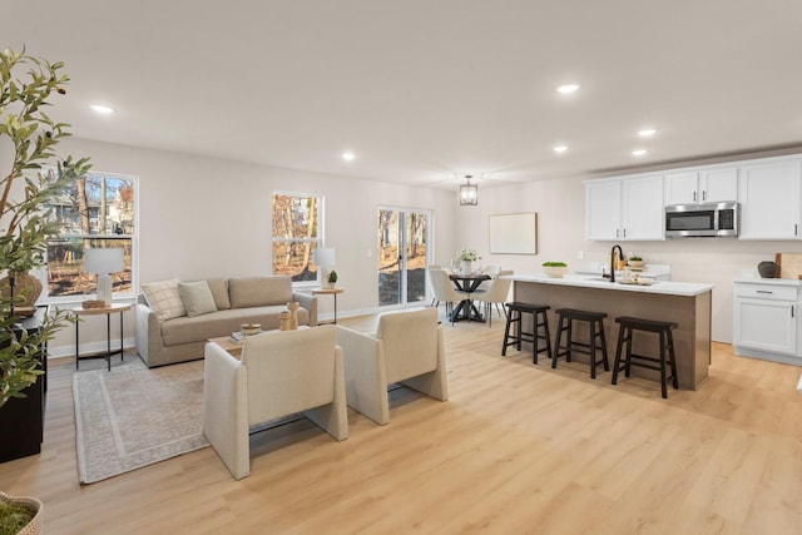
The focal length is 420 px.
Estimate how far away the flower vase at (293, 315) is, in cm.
304.9
